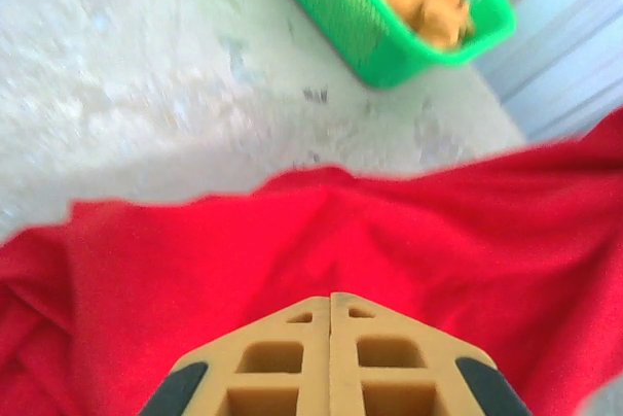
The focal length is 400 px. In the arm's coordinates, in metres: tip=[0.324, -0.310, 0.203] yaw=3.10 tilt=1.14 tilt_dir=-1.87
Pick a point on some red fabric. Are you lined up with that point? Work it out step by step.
Red fabric: pixel (119, 292)
Where the gripper would land if lowered straight down: (169, 390)
Error right in the picture ≈ -0.042 m
Error up in the picture ≈ 0.031 m
Picture right, in the arm's axes = (cos(yaw), sin(yaw)) = (cos(3.10), sin(3.10)) = (-0.999, 0.042)
Picture up, in the arm's axes = (-sin(yaw), cos(yaw)) = (-0.042, -0.999)
Move = error right × picture right + error up × picture up = -0.042 × (-0.999, 0.042) + 0.031 × (-0.042, -0.999) = (0.041, -0.033) m
Goal = tip + move = (0.324, -0.310) + (0.041, -0.033) = (0.365, -0.343) m
Length of the move = √(0.041² + (-0.033)²) = 0.053 m
Lined up (within 0.02 m)? 0.053 ≥ 0.02, so no
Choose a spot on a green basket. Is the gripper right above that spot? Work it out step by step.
Green basket: pixel (380, 47)
Where the gripper would land if lowered straight down: (169, 390)
Error right in the picture ≈ 0.122 m
Error up in the picture ≈ 0.299 m
Picture right, in the arm's axes = (cos(yaw), sin(yaw)) = (cos(3.10), sin(3.10)) = (-0.999, 0.042)
Picture up, in the arm's axes = (-sin(yaw), cos(yaw)) = (-0.042, -0.999)
Move = error right × picture right + error up × picture up = 0.122 × (-0.999, 0.042) + 0.299 × (-0.042, -0.999) = (-0.134, -0.294) m
Goal = tip + move = (0.324, -0.310) + (-0.134, -0.294) = (0.190, -0.604) m
Length of the move = √((-0.134)² + (-0.294)²) = 0.323 m
Lined up (within 0.02 m)? 0.323 ≥ 0.02, so no
